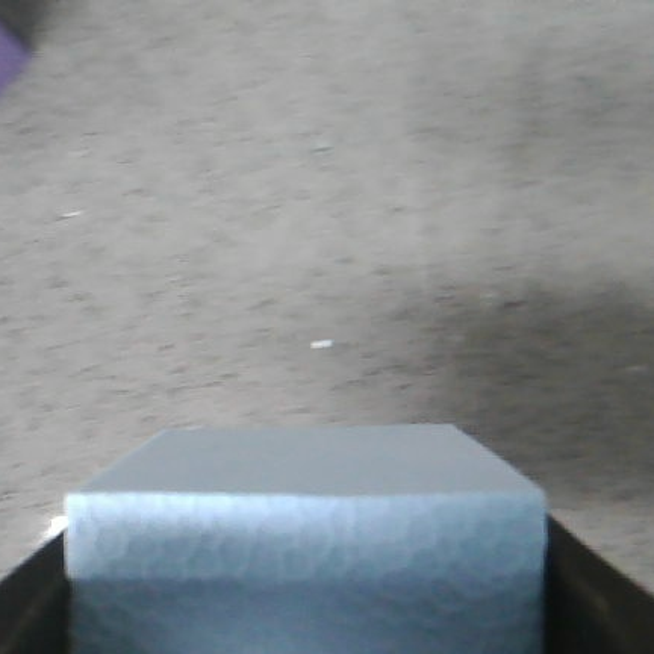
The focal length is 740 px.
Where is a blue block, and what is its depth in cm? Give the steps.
Location: (298, 576)
Opposite edges: (68, 576), (542, 576)
Size in pixels = 542 - 68 = 474 px
Physical size ≈ 5.7 cm
Distance from the camera = focal length × physical size / size in pixels = 740 × 5.7 / 474 = 8.9 cm
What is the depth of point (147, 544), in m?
0.095
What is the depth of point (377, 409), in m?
0.265
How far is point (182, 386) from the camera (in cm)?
27.7
